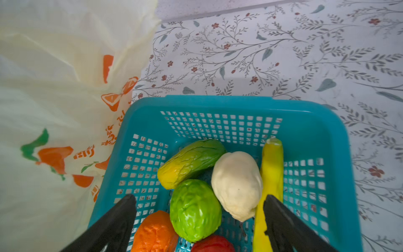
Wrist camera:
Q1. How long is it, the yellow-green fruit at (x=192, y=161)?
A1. 0.117 metres

